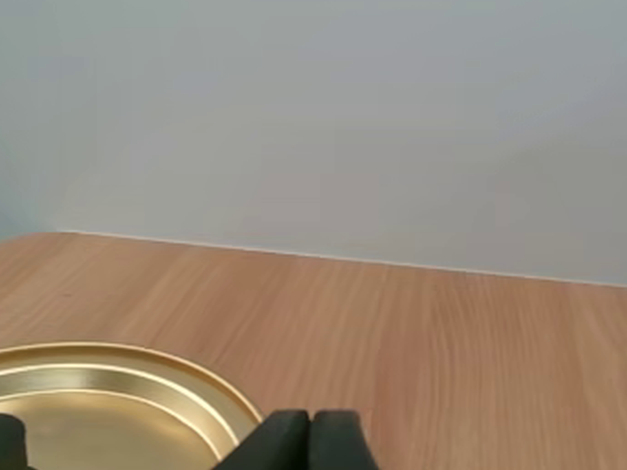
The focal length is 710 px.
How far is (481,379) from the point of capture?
37.9 centimetres

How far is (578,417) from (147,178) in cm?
32.9

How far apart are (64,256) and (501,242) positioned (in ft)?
0.99

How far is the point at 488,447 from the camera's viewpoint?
331 millimetres

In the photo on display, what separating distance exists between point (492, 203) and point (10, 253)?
33.6cm

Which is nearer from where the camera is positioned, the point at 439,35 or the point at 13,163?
the point at 439,35

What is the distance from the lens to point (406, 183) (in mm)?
472

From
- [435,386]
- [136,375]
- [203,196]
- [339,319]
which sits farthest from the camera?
[203,196]

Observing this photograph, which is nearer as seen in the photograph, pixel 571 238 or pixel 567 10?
pixel 567 10

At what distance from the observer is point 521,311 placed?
1.455 feet

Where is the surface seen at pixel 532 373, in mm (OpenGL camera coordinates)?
(122, -77, -383)

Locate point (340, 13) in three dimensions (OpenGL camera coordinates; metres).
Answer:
(0.017, 0.133, -0.432)

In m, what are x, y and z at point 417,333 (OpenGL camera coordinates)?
(0.063, -0.059, -0.421)

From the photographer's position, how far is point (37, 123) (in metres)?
0.51

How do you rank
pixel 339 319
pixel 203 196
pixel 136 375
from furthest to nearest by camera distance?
pixel 203 196, pixel 339 319, pixel 136 375

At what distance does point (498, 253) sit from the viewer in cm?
47.9

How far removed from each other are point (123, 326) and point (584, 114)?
0.31m

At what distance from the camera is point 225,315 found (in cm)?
44.3

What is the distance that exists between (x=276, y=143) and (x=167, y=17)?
0.10 metres

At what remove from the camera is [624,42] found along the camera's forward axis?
0.40 meters

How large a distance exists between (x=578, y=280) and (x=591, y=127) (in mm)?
110

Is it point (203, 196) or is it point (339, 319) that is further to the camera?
point (203, 196)

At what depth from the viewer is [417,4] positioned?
0.42m
